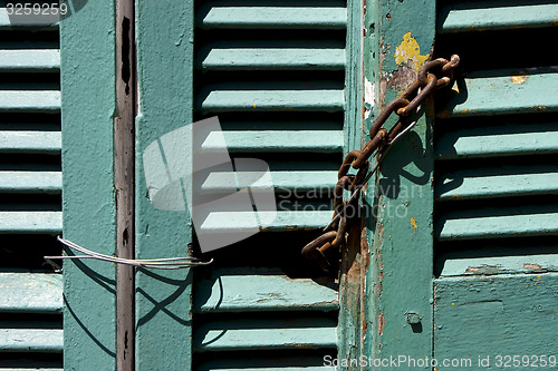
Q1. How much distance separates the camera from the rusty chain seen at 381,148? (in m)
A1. It's roughly 0.950 m from the lens.

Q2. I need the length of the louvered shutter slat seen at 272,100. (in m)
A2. 0.199 m.

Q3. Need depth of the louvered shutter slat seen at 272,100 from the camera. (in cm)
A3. Approximately 98.4 cm.

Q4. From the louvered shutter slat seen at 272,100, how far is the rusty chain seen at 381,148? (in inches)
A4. The distance is about 6.5 in.

